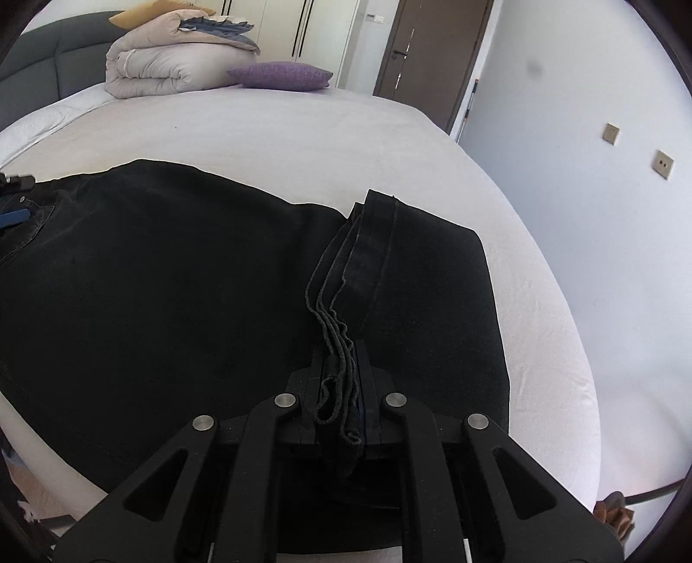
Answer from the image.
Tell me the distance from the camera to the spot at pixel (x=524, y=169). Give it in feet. 5.0 ft.
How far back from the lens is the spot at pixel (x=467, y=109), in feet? 8.0 ft.
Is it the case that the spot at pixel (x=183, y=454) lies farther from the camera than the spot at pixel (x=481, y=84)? No.
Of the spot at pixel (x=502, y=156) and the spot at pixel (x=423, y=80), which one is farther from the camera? The spot at pixel (x=423, y=80).
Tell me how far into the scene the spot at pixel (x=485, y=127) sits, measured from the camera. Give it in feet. 6.8 ft.
